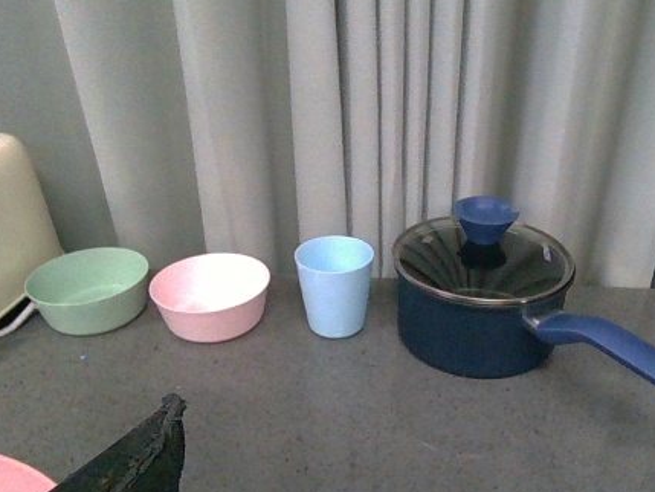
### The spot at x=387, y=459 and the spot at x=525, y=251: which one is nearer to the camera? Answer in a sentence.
Comparing how far the spot at x=387, y=459 and the spot at x=525, y=251 are from the camera, the nearer is the spot at x=387, y=459.

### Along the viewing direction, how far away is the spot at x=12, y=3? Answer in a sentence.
The camera is separated from the spot at x=12, y=3 by 64 cm.

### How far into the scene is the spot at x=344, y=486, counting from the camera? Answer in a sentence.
From where the picture was taken, the spot at x=344, y=486 is about 43 cm away.

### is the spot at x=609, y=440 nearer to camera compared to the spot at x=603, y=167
yes

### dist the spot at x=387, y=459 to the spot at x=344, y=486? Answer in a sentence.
The Euclidean distance from the spot at x=387, y=459 to the spot at x=344, y=486 measures 4 cm.

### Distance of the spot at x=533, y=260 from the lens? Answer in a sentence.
The camera is separated from the spot at x=533, y=260 by 56 cm.

